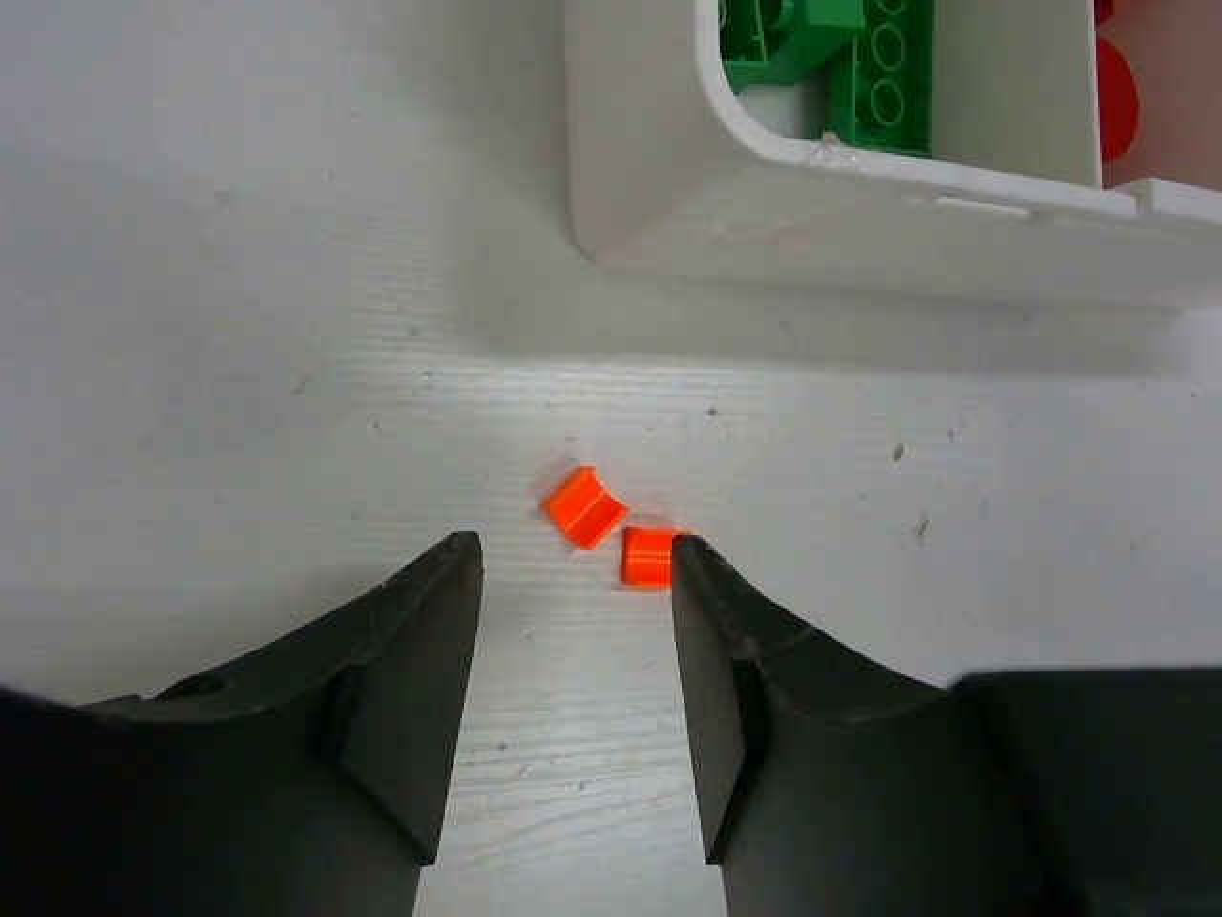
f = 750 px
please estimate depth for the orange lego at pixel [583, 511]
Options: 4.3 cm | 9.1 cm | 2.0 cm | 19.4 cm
19.4 cm
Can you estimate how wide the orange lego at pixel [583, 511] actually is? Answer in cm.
1.8 cm
